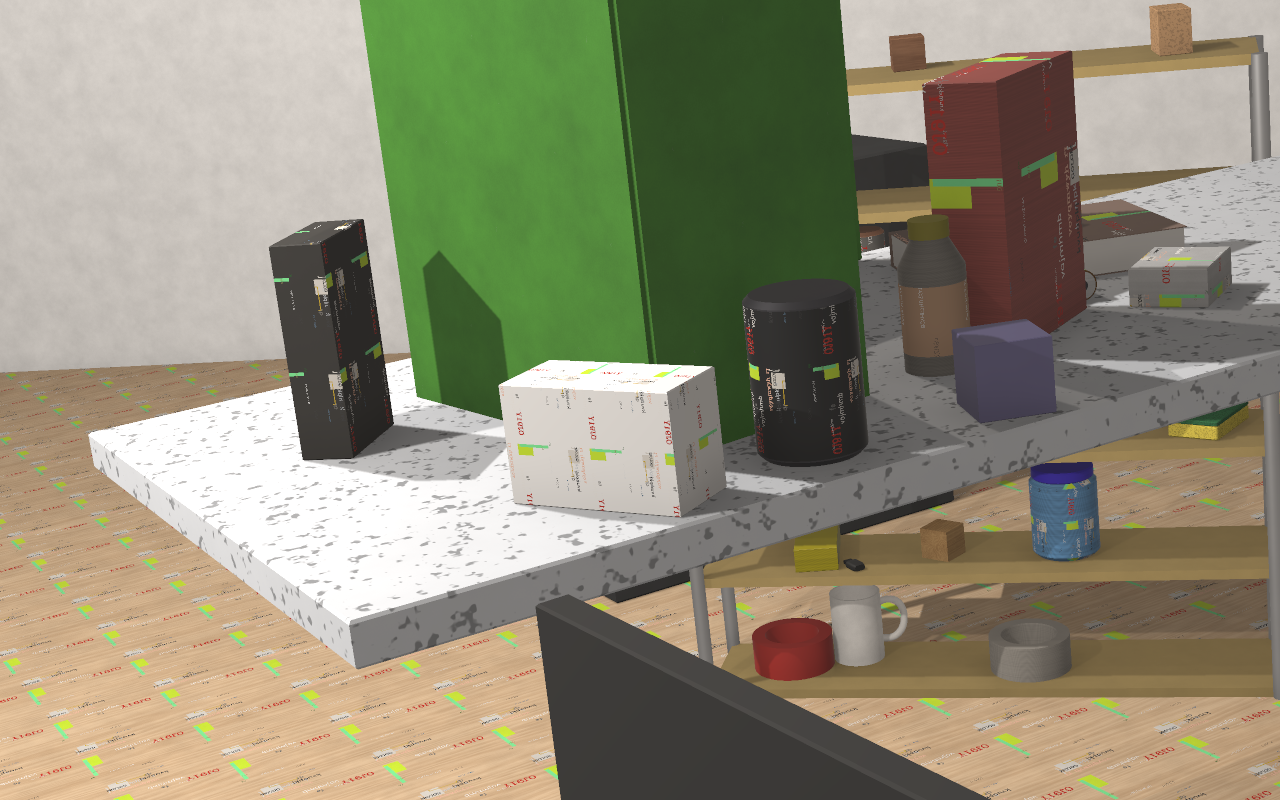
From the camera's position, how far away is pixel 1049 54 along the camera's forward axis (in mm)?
1630

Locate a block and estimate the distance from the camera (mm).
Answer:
(1004,370), 1416 mm

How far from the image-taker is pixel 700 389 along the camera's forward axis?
131.6 centimetres

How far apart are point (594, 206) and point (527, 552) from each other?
0.26 metres

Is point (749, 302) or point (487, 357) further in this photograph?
point (487, 357)

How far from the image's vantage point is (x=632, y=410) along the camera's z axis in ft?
4.26

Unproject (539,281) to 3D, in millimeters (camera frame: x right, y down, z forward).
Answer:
(-70, -83, 1480)

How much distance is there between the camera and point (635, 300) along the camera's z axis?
139.3 centimetres

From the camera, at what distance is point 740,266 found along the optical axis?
1429mm

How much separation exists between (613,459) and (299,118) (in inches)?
152.15

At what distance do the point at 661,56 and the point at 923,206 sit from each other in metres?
1.37

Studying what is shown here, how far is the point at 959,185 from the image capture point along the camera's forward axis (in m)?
1.56

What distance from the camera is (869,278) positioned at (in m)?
1.89

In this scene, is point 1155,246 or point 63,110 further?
point 63,110

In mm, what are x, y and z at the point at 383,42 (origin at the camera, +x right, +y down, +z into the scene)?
(-190, -265, 1568)

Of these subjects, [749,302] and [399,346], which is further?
[399,346]

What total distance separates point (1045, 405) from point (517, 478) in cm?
36.2

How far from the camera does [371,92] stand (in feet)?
16.30
